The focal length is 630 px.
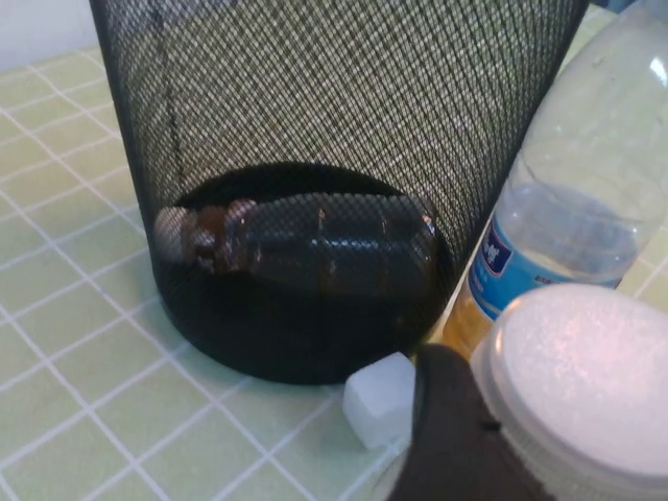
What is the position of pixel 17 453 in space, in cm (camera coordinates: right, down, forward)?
(-14.6, 9.1, 29.7)

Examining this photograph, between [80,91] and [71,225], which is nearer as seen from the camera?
[71,225]

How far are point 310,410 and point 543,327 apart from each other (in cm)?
23.2

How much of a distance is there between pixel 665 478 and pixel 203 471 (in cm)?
24.5

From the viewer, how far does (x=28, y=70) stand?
53.5 centimetres

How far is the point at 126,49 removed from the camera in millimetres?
238

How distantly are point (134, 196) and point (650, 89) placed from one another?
1.070 feet

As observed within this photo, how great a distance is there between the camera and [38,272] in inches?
14.79

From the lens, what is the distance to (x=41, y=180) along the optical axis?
17.14 inches

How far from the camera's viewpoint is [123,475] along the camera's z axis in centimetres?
29.4

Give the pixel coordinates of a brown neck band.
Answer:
[211,238]

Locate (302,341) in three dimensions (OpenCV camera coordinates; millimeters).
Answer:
(-14, 42, 321)

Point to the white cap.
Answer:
[585, 382]

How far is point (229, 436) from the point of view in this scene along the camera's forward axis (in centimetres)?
31.1

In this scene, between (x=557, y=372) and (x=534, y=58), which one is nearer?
(x=557, y=372)

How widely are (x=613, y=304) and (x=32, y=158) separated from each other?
43.6 centimetres

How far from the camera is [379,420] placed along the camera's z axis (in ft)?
0.948

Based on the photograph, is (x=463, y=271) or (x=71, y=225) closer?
(x=463, y=271)

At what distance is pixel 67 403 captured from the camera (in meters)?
0.317
